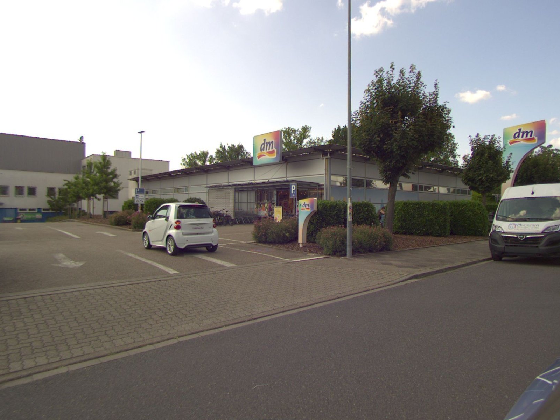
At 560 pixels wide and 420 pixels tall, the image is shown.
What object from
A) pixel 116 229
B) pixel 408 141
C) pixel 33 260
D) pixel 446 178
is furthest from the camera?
pixel 446 178

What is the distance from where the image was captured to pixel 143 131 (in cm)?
2227

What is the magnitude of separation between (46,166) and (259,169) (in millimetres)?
43520

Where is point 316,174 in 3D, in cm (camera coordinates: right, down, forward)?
(233, -217, 2237)

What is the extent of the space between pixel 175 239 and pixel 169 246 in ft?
1.49

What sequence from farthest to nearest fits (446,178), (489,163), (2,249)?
(446,178), (489,163), (2,249)

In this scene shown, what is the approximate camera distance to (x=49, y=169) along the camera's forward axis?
53.1m

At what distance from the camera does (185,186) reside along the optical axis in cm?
3630

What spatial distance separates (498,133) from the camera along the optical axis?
2415 cm

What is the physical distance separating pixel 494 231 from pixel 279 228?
7.10 m

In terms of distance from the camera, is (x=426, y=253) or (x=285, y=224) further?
(x=285, y=224)

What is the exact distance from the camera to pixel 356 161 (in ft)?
76.7

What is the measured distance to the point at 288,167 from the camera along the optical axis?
957 inches

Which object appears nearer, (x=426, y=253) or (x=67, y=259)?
(x=67, y=259)

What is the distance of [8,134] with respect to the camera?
163 ft

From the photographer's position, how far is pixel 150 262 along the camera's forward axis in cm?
877

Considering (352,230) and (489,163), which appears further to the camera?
(489,163)

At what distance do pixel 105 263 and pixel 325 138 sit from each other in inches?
2465

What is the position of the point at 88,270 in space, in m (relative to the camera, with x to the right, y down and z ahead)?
(-4.33, 1.30, 7.73)

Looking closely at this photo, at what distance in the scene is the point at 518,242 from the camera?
35.0 ft

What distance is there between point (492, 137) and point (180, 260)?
23.7 m

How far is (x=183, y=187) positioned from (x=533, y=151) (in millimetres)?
33595

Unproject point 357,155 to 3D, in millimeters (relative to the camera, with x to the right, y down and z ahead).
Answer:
(5067, -3465, 23016)
